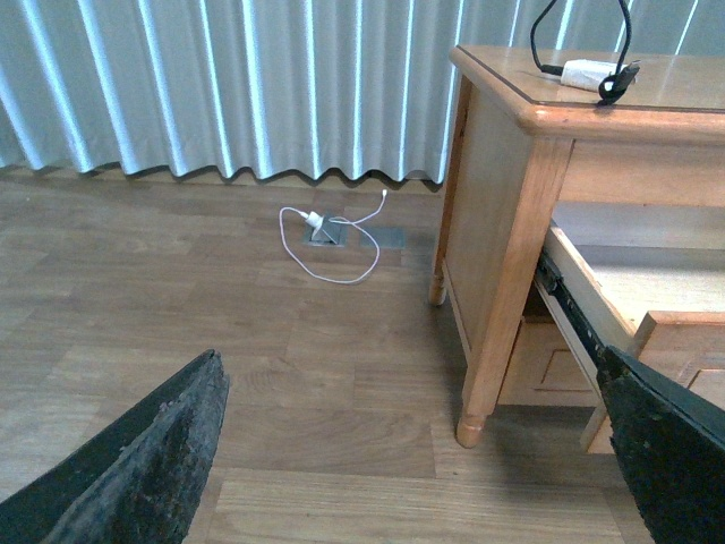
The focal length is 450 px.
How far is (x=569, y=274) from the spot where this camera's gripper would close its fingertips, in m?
0.381

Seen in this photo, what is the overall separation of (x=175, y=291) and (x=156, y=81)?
0.698 m

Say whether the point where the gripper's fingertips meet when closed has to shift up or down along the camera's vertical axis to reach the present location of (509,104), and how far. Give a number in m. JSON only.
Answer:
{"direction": "up", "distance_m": 0.181}

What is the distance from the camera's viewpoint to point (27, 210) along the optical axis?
1307 mm

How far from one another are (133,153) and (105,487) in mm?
1634

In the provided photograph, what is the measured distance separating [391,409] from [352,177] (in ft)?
3.059

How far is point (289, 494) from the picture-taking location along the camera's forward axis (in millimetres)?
622

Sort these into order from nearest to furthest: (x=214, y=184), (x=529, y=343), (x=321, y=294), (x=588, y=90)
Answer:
(x=588, y=90) → (x=529, y=343) → (x=321, y=294) → (x=214, y=184)

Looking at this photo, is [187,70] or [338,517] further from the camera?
[187,70]

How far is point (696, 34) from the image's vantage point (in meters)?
1.159

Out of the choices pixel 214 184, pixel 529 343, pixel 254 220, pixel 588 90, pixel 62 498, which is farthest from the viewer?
pixel 214 184

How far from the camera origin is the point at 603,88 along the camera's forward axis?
1.228 feet

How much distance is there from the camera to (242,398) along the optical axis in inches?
30.20

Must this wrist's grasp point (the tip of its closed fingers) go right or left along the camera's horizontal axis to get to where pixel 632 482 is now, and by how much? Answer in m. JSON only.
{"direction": "right", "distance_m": 0.043}

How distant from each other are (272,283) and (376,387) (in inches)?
15.20

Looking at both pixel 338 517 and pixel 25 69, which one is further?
pixel 25 69

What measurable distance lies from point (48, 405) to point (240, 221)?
2.282ft

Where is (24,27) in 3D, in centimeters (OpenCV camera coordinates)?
(-93.9, -69.6, 124.8)

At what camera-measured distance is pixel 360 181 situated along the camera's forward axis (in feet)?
5.161

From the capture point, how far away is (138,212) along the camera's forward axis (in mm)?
1322

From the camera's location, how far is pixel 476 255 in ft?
2.042

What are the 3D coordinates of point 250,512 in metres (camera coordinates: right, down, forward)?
(-0.148, 0.312, 0.598)

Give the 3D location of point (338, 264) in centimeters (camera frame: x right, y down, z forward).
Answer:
(-6.0, -3.4, 113.0)

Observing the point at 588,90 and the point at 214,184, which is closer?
the point at 588,90

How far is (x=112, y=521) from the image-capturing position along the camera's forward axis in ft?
0.213

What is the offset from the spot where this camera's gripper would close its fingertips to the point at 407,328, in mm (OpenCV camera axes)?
(84, 82, 840)
